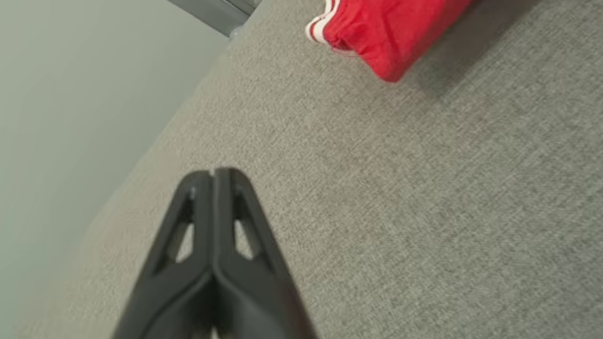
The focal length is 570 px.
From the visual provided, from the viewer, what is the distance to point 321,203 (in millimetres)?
243

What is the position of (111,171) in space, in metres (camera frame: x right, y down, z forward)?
(-0.290, 0.005, 0.848)

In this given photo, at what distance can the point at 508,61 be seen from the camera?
0.662ft

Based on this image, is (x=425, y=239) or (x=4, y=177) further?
(x=4, y=177)

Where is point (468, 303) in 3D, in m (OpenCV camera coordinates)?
(0.048, 0.039, 0.183)

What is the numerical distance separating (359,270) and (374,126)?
0.193ft

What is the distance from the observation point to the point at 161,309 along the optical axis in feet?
0.234

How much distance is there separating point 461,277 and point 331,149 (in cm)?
8.6

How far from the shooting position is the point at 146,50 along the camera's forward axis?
29.40 inches

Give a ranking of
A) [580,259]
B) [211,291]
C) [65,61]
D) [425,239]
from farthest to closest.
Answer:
[65,61] > [425,239] > [580,259] > [211,291]

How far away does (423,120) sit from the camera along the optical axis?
22.0 centimetres

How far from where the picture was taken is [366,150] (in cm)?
23.6

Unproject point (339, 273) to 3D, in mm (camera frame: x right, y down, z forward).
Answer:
(13, 38, 221)

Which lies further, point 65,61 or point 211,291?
point 65,61

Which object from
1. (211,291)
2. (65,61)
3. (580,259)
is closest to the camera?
(211,291)

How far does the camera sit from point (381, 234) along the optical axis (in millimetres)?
214

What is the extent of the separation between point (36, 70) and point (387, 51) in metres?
0.641

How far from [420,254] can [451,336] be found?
28mm

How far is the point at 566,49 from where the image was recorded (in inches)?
7.44

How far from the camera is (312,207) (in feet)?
0.809

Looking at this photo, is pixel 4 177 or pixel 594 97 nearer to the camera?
pixel 594 97

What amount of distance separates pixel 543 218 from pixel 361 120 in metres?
0.088

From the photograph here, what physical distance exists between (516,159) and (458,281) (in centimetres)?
4.1
